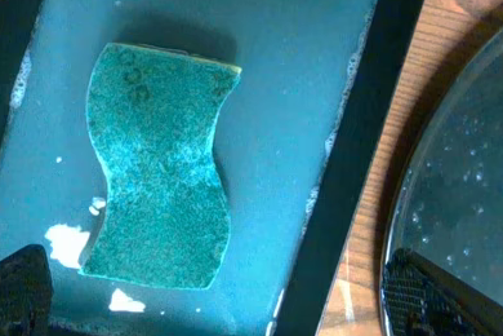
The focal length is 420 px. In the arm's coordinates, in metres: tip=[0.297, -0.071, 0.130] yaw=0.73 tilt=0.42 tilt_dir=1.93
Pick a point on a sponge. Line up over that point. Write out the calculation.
Sponge: pixel (161, 178)
Where the gripper would land: (180, 175)
Offset right in the picture: about -0.009 m
Offset up in the picture: about -0.001 m
Picture right, in the arm's axes = (cos(yaw), sin(yaw)) = (cos(0.73), sin(0.73)) = (0.745, 0.667)
Picture up, in the arm's axes = (-sin(yaw), cos(yaw)) = (-0.667, 0.745)
Move = offset right * picture right + offset up * picture up = -0.009 * (0.745, 0.667) + (-0.001) * (-0.667, 0.745) = (-0.006, -0.007) m
Goal = tip + move = (0.297, -0.071) + (-0.006, -0.007) = (0.291, -0.078) m
Distance to move = sqrt((-0.006)^2 + (-0.007)^2) = 0.009 m
Lined up before moving (within 0.02 m)? 0.009 < 0.02, so yes
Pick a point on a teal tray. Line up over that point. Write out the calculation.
Teal tray: pixel (320, 42)
Where the gripper would land: (180, 175)
Offset right in the picture: about 0.080 m
Offset up in the picture: about 0.070 m
Picture right, in the arm's axes = (cos(yaw), sin(yaw)) = (cos(0.73), sin(0.73)) = (0.745, 0.667)
Picture up, in the arm's axes = (-sin(yaw), cos(yaw)) = (-0.667, 0.745)
Move = offset right * picture right + offset up * picture up = 0.080 * (0.745, 0.667) + 0.070 * (-0.667, 0.745) = (0.013, 0.106) m
Goal = tip + move = (0.297, -0.071) + (0.013, 0.106) = (0.310, 0.035) m
Distance to move = sqrt(0.013^2 + 0.106^2) = 0.107 m
Lined up before moving (within 0.02 m)? 0.107 >= 0.02, so no
